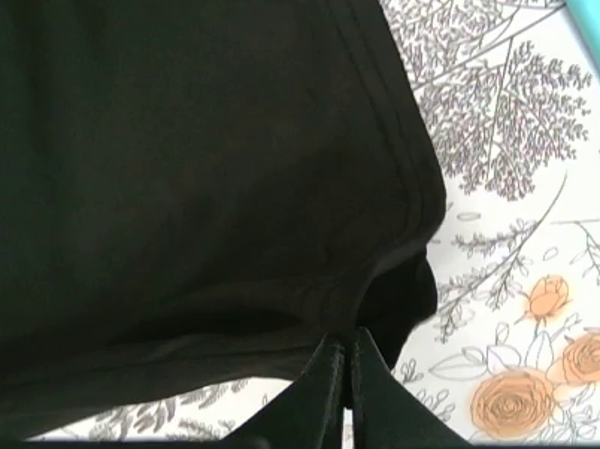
In this image, the depth of point 490,269 is roughly 23.5 cm.
Looking through the camera, point 554,361 is about 24.9 cm away.
From the viewpoint of this photo, point 187,266 is 23.9 cm away.
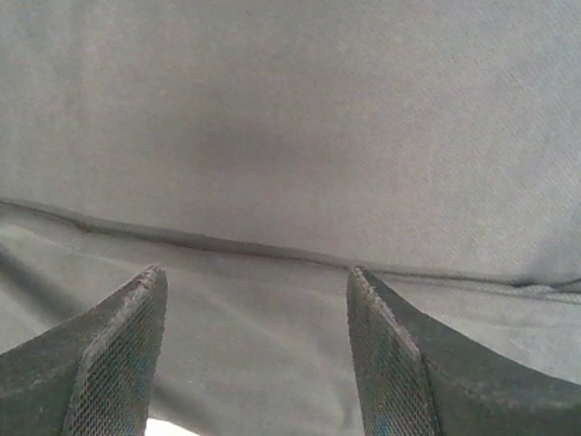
In this image, the depth of point 461,343 is roughly 9.5 cm.
Looking through the camera, point 327,377 is about 25.4 cm away.
From the viewpoint of this photo, point 418,302 is 23.2 cm away.
